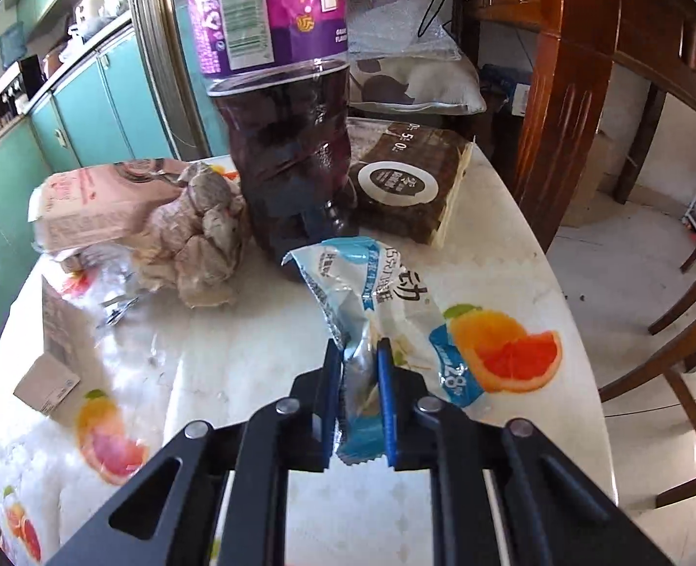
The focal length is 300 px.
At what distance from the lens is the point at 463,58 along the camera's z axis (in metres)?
0.41

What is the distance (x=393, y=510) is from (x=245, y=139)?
16.7 centimetres

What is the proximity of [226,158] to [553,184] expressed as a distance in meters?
0.34

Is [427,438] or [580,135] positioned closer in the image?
[427,438]

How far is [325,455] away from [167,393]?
0.387 ft

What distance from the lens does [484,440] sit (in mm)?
66

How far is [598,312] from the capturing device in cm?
60.6

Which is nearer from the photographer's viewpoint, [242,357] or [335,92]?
[335,92]

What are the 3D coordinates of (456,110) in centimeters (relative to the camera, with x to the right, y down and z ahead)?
(19.2, -30.9, 44.7)

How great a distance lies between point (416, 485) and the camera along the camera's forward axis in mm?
104

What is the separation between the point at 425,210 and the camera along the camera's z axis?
0.17 meters

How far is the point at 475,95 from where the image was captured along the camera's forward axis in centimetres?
41.6

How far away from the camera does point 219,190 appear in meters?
0.14

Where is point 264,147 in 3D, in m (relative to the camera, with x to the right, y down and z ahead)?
(-0.035, -0.056, 0.112)

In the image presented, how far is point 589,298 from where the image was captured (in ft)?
2.08

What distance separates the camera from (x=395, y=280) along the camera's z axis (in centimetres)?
11.6

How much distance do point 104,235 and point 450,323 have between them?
0.22 m

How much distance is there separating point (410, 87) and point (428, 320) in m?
0.50

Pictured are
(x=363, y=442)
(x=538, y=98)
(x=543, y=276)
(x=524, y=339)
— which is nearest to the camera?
(x=363, y=442)

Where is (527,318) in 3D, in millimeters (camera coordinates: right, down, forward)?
(102, 21, 149)

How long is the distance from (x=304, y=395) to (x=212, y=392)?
80 millimetres

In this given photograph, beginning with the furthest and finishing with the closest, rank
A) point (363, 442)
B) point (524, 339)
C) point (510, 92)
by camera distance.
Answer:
1. point (510, 92)
2. point (524, 339)
3. point (363, 442)

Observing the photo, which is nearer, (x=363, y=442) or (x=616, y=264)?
(x=363, y=442)
